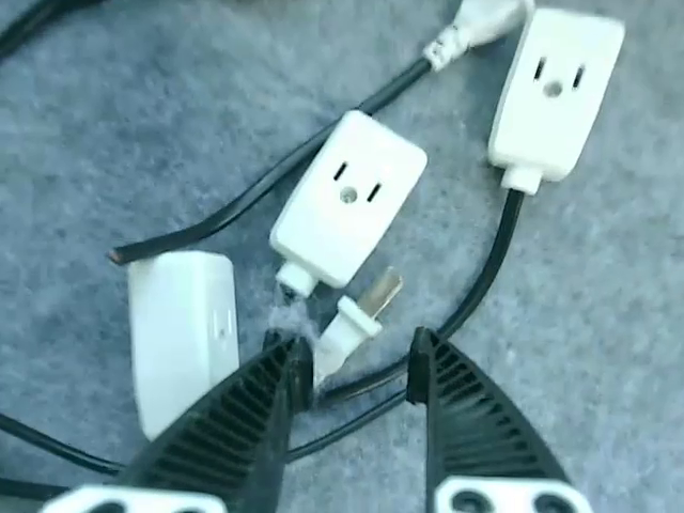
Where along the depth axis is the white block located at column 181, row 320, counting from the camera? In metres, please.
0.124 metres.
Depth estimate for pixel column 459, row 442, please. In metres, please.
0.087 metres.
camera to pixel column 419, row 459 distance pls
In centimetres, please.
15.2 centimetres.
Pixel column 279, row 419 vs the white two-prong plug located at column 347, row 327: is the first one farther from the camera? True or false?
False.
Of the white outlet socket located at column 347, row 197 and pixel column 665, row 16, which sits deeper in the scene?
Pixel column 665, row 16.
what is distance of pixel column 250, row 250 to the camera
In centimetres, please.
15.7 centimetres.
